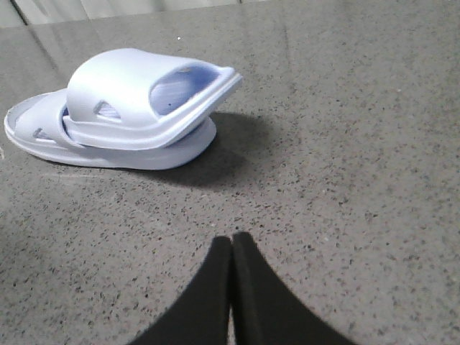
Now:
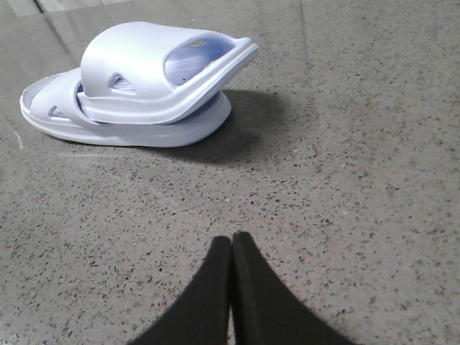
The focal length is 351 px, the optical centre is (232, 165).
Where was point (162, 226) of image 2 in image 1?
[148, 251]
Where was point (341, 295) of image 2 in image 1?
hidden
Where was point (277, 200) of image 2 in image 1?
[261, 226]
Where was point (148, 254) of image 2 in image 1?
[134, 279]
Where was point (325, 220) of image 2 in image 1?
[307, 246]
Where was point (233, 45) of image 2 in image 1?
[218, 74]
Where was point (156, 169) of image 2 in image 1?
[142, 192]
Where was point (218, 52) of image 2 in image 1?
[204, 79]
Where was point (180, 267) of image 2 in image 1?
[166, 293]
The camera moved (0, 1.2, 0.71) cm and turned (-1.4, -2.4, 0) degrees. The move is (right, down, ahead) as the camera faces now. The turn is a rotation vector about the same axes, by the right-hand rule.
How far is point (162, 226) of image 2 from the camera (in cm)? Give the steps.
Match in image 1: (148, 251)
Lens distortion: small
Without the rotation = (148, 251) rotated by (1.4, 2.4, 0) degrees = (164, 241)
Shift in y = 241 - 226 = 15 px
Pixels from centre = 241 - 165 = 76 px
Depth = (focal length * move down - pixels from centre * move ahead) / shift = (351 * 1.2 - 76 * 0.71) / 15 = (421.2 - 53.96) / 15 = 367.24 / 15 = 24.5 cm
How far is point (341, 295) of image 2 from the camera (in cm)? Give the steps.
Match in image 1: hidden, so can't triangulate
Depth: about 17.8 cm
